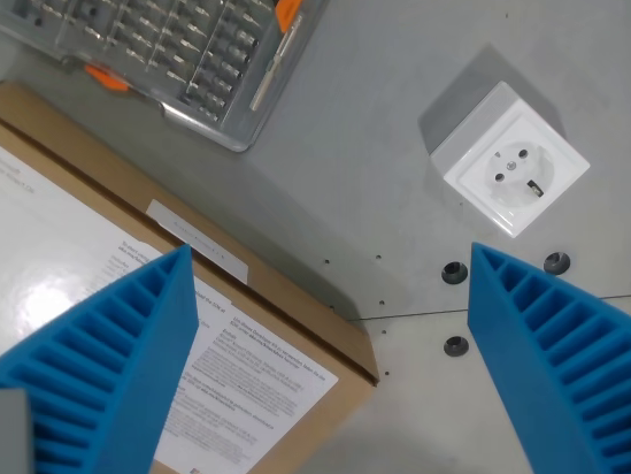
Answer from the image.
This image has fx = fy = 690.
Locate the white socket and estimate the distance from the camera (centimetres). (509, 163), 41.6 cm
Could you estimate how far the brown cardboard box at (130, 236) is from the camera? Approximately 40.9 cm
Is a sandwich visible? No
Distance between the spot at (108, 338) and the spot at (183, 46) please Approximately 31.9 cm
